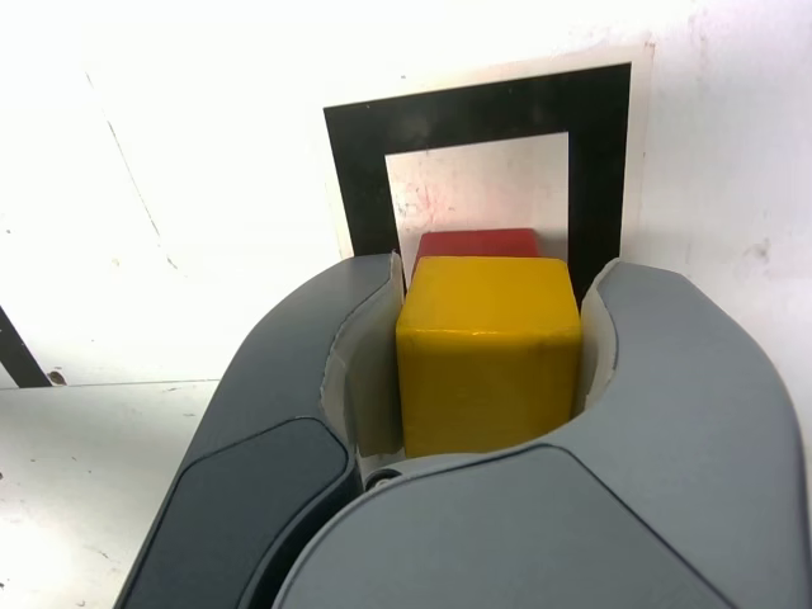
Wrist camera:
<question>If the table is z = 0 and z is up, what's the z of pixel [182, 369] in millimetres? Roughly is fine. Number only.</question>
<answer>0</answer>
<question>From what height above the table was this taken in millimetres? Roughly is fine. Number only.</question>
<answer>172</answer>
